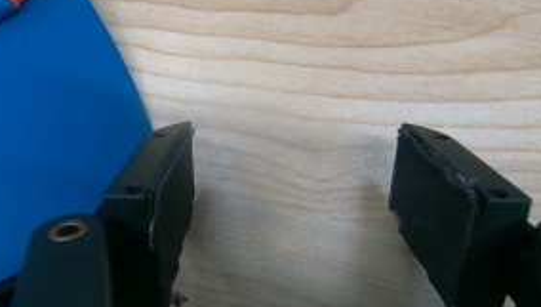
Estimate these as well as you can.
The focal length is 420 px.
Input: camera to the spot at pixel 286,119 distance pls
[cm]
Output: 13 cm, roughly.
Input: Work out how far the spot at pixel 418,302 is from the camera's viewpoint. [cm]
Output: It's about 10 cm away.
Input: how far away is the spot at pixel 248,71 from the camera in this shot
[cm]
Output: It's 13 cm away.
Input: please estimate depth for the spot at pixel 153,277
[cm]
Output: Roughly 7 cm from the viewpoint.
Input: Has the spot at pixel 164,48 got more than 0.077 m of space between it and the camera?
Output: yes
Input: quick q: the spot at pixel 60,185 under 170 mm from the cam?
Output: yes
